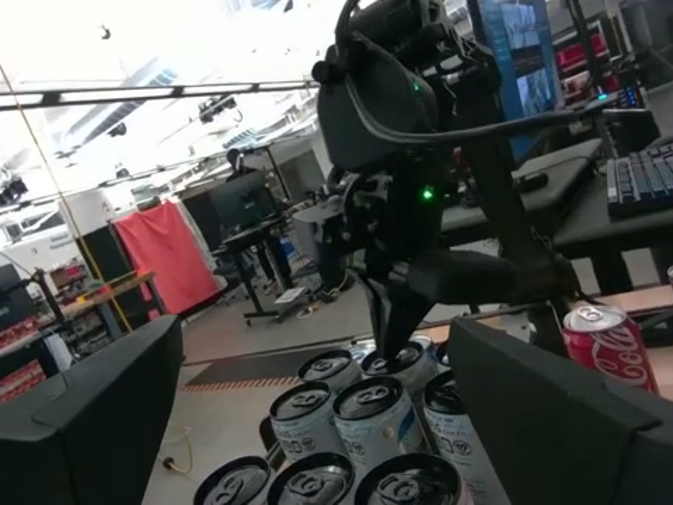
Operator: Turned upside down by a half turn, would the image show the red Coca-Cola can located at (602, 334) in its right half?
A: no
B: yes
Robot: A
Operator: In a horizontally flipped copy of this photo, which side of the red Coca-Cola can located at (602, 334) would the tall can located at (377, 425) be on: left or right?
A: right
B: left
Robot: A
